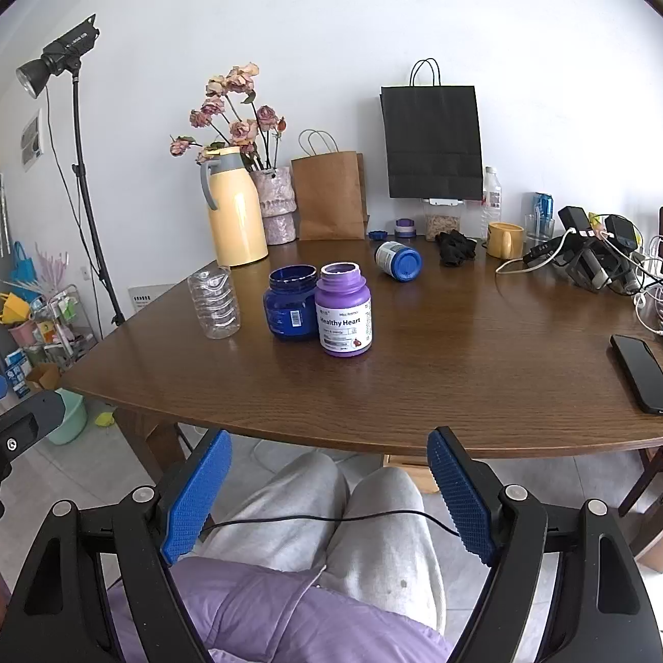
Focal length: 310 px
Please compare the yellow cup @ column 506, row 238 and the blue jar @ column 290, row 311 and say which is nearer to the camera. the blue jar
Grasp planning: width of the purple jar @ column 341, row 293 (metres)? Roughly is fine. 0.06 m
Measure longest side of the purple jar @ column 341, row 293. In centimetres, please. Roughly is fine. 11 cm
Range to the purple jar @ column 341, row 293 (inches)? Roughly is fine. 13 in
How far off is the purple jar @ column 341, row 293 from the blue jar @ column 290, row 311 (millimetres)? 78 mm
